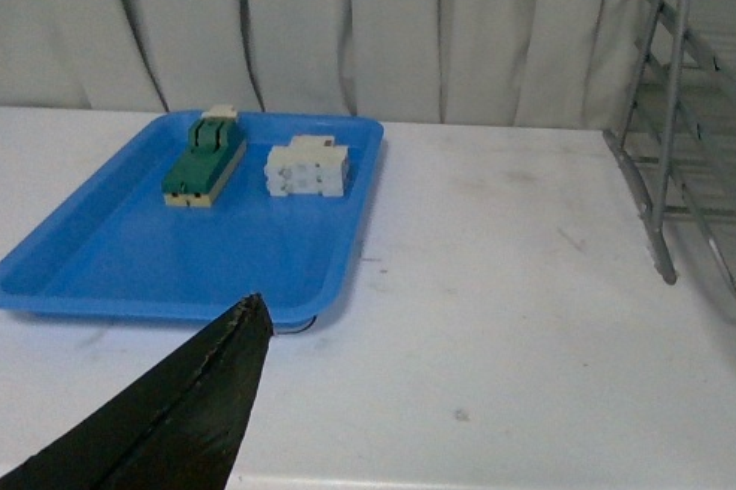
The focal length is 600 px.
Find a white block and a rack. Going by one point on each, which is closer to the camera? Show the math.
White block: pixel (308, 171), depth ≈ 57.2 cm
Rack: pixel (672, 111), depth ≈ 49.0 cm
Compare the depths: 49.0 < 57.2
Closer to the camera: rack
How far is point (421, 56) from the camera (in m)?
0.675
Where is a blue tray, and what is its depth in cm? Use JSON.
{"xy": [103, 259], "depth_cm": 50.9}
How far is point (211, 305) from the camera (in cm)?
40.7
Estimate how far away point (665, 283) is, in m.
0.503
